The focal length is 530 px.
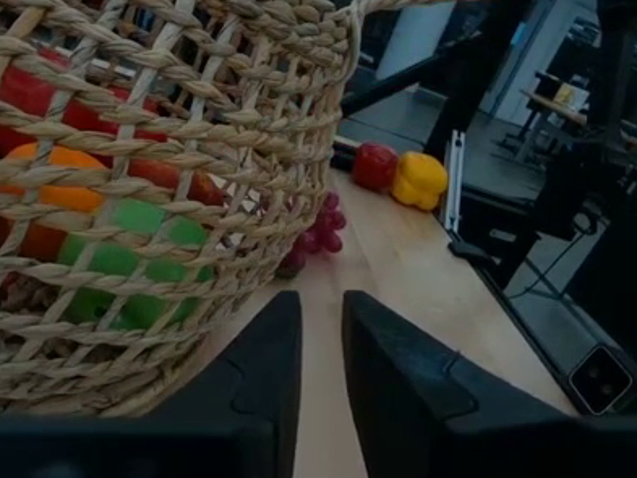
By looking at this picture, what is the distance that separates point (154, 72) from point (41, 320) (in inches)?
4.22

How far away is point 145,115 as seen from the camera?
0.19 metres

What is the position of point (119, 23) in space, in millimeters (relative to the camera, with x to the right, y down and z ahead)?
(-75, -81, 189)

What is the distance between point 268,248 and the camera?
277 millimetres

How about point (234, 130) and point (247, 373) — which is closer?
point (247, 373)

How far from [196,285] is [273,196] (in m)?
0.06

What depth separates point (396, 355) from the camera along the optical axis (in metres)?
0.08

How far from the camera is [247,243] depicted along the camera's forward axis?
0.26m

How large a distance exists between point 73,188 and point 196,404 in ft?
0.52

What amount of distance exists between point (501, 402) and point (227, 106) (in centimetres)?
18.2

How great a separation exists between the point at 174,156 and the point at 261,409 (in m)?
0.16

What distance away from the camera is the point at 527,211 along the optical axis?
0.88m

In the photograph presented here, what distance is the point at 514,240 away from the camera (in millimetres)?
887

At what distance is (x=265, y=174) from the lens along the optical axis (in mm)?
249

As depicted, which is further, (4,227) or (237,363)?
(4,227)

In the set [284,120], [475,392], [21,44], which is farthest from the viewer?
[284,120]

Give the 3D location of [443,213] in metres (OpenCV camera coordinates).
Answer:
(0.166, -0.035, 0.721)

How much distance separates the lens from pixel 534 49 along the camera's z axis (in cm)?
478.4

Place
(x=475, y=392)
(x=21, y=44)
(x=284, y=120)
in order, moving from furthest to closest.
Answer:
(x=284, y=120) → (x=21, y=44) → (x=475, y=392)

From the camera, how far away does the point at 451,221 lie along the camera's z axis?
70.9cm

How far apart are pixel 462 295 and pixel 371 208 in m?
0.17

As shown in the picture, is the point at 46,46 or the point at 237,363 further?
the point at 46,46

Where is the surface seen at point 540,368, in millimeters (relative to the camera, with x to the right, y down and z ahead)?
(188, 110, 463)
